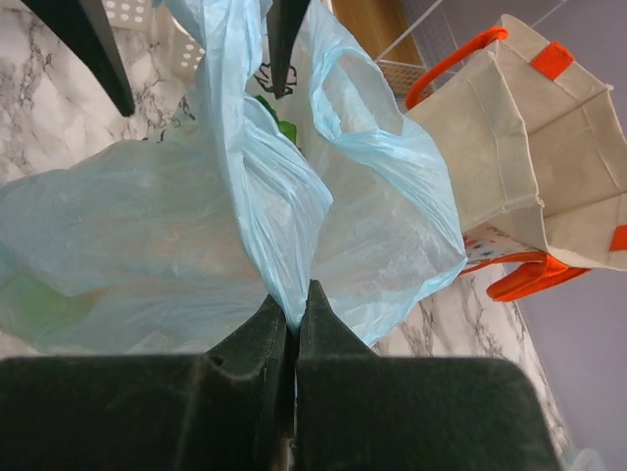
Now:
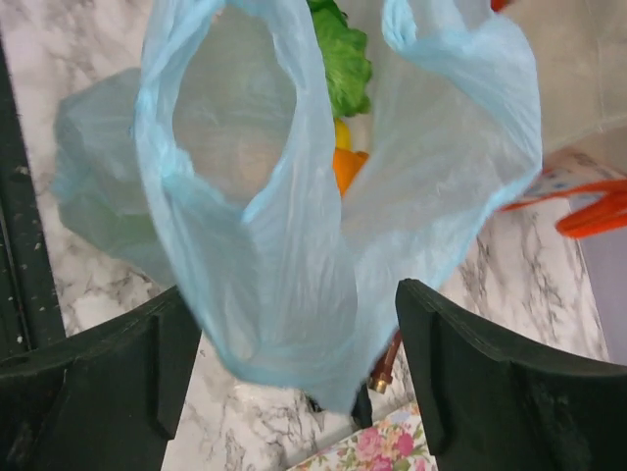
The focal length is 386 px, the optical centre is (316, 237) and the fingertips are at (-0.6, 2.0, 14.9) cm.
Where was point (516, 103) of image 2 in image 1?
[440, 202]
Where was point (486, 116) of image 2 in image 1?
[414, 210]
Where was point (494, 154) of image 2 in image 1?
[426, 246]
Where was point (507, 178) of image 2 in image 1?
[439, 266]
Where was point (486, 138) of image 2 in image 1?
[417, 231]
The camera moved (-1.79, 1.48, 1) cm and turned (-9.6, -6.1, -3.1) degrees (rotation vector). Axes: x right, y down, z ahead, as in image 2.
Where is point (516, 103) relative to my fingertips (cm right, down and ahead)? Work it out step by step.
Same point in image 1: (440, 202)
Lens distortion: too large to triangulate
Depth ≈ 22.5 cm
Right of the camera ≈ 11.8 cm
Down from the camera ≈ -7.9 cm
Offset = (right, down, depth) - fingertips = (11.8, -7.9, 22.5) - (-0.6, 2.0, 14.9) = (12.4, -9.9, 7.6) cm
Between the fingers? no
